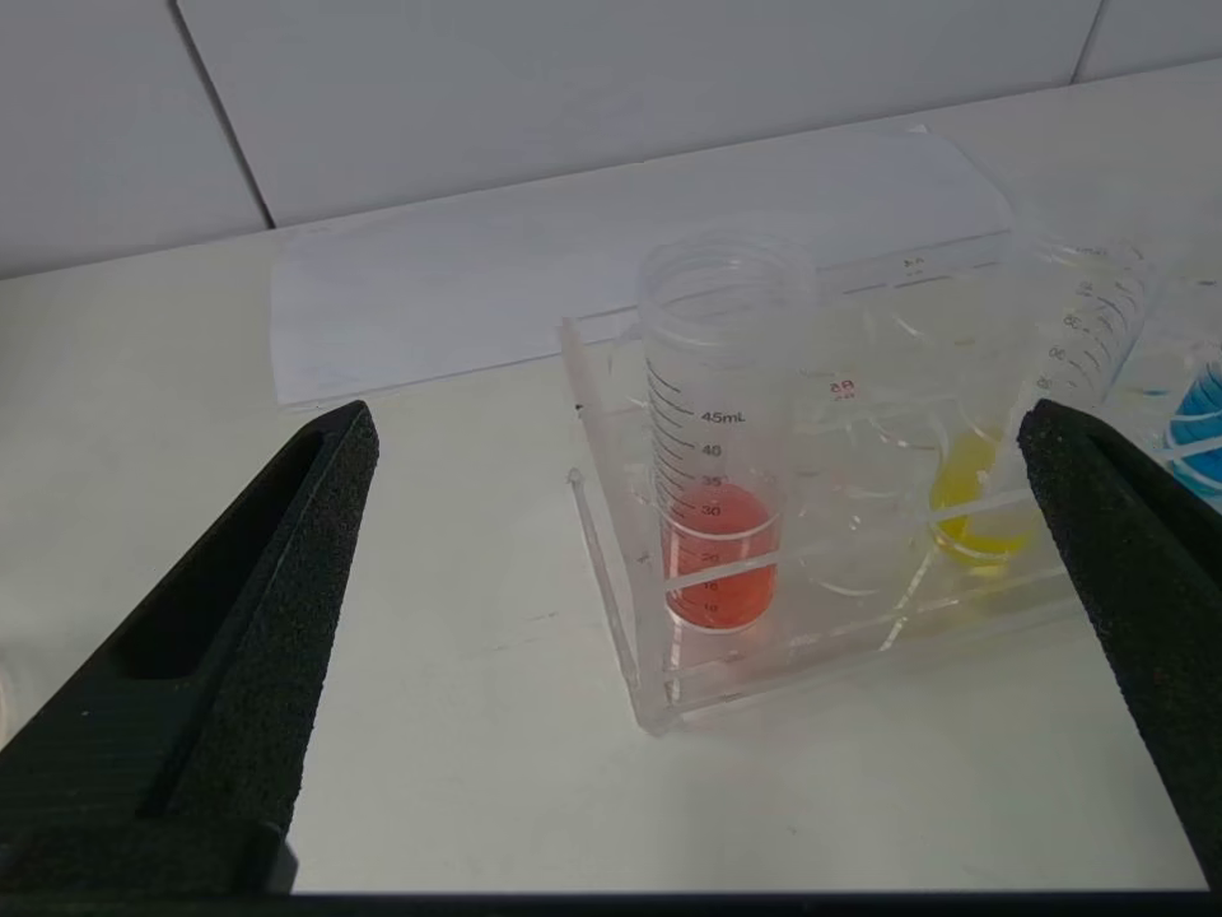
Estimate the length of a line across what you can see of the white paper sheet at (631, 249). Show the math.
True size: about 30.7 cm
Endpoints: (271, 321), (984, 179)
Size in pixels = sqrt((984 - 271)^2 + (321 - 179)^2) = 727 px
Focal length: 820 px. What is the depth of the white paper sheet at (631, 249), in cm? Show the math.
Distance = focal length * true size / size in pixels = 820 * 30.7 / 727 = 34.6 cm
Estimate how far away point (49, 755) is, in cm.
6.5
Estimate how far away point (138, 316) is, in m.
0.327
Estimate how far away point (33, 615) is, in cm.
24.5
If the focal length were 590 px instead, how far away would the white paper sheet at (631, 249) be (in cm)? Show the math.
Distance = focal length * true size / size in pixels = 590 * 30.7 / 727 = 24.9 cm
